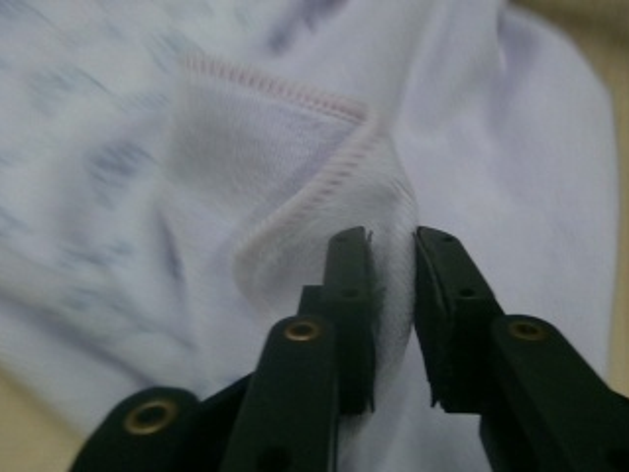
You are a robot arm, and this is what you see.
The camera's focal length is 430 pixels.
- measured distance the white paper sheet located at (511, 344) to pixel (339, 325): Not in view
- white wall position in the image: Not in view
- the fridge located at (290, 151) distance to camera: Not in the image
